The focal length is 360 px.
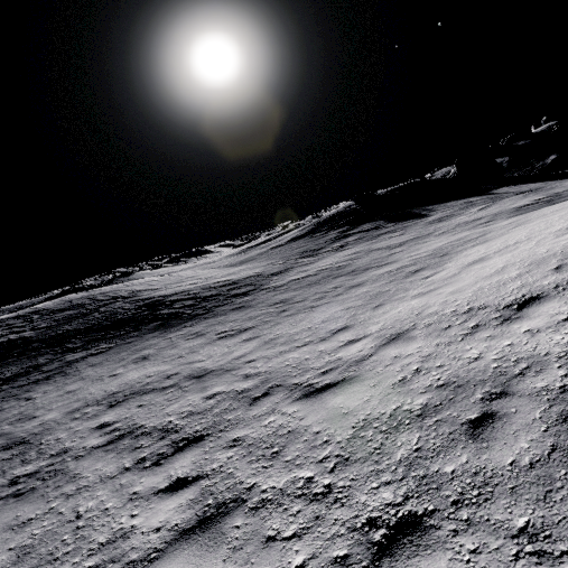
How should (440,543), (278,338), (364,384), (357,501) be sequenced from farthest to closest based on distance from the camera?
(278,338)
(364,384)
(357,501)
(440,543)

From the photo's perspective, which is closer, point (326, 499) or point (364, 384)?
point (326, 499)

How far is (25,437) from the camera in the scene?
30.4 feet

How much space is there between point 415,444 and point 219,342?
27.9 ft

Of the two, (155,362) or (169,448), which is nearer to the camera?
(169,448)

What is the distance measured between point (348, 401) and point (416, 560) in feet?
8.10

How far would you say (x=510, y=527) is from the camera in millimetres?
2586

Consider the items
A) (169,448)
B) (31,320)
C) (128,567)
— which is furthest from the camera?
(31,320)

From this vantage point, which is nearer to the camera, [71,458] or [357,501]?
[357,501]

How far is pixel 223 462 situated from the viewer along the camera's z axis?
525cm

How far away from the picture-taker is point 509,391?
147 inches

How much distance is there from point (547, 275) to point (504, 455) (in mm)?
4243

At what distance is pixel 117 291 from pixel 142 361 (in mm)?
17949

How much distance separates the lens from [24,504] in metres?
6.28

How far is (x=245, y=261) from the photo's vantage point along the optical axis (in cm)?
3042

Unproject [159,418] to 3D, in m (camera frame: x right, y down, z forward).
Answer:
(-2.51, 2.73, 7.68)

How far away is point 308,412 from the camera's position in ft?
17.8

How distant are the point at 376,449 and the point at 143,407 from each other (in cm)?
637

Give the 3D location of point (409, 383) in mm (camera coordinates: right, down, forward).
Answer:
(1685, 1324, 4780)

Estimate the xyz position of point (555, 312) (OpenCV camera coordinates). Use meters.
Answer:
(3.71, 0.38, 4.71)

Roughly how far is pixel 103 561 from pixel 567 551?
4.49m

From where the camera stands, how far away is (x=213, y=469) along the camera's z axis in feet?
17.0

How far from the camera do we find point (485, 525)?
106 inches
